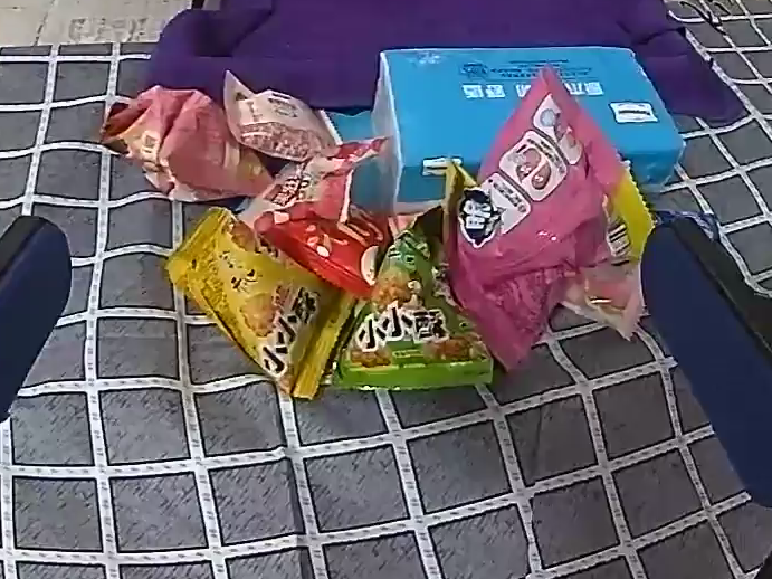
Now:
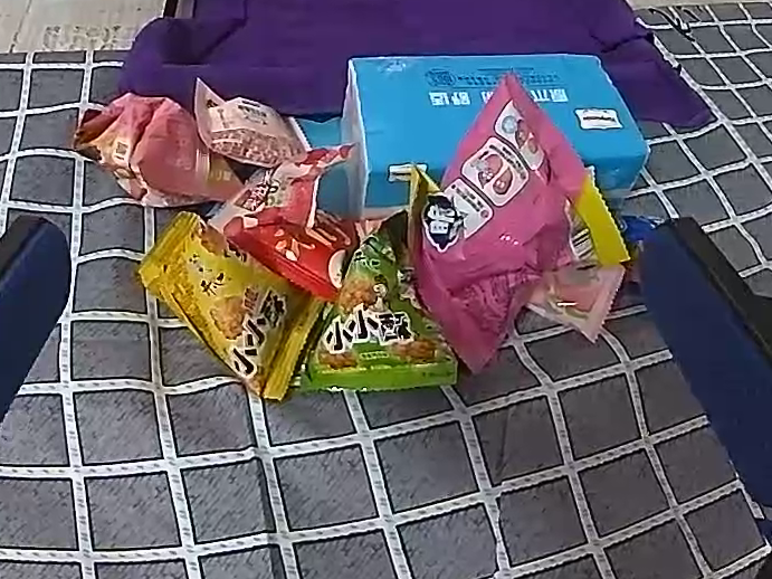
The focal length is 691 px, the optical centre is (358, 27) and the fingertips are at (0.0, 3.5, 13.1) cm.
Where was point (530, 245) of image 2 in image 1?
[567, 241]
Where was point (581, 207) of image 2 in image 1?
[618, 202]
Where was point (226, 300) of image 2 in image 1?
[257, 296]
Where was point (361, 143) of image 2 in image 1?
[394, 137]
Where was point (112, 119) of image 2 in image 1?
[140, 112]
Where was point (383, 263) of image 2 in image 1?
[418, 259]
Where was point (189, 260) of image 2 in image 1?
[219, 257]
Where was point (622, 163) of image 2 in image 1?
[658, 158]
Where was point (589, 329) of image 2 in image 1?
[624, 326]
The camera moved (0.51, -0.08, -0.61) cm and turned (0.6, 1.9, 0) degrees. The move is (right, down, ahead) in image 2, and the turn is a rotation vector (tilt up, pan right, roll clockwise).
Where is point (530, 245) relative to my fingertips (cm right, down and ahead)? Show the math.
Same point in image 1: (567, 241)
Lens distortion: too large to triangulate
Depth ≈ 26.4 cm
Right of the camera ≈ 7.0 cm
Down from the camera ≈ 8.8 cm
From the fingertips = (right, down, depth) - fingertips = (7.0, 8.8, 26.4) - (0.0, 3.5, 13.1) = (7.0, 5.3, 13.3) cm
Would closing now pinch that exact spot? no
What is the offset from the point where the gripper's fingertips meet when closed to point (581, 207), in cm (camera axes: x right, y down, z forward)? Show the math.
Same point in image 1: (618, 202)
Lens distortion: too large to triangulate
Depth ≈ 29.4 cm
Right of the camera ≈ 10.1 cm
Down from the camera ≈ 8.2 cm
From the fingertips = (right, down, depth) - fingertips = (10.1, 8.2, 29.4) - (0.0, 3.5, 13.1) = (10.1, 4.7, 16.3) cm
Would closing now pinch that exact spot? no
